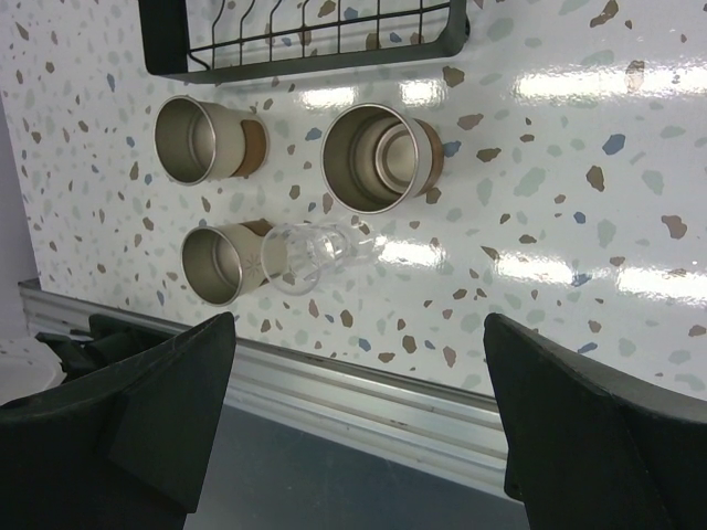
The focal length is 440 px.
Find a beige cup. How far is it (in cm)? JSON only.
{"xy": [188, 142], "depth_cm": 43.0}
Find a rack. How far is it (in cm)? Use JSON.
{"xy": [170, 54], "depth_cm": 41.2}
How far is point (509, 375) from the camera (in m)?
0.122
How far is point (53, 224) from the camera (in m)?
0.653
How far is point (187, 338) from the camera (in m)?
0.115
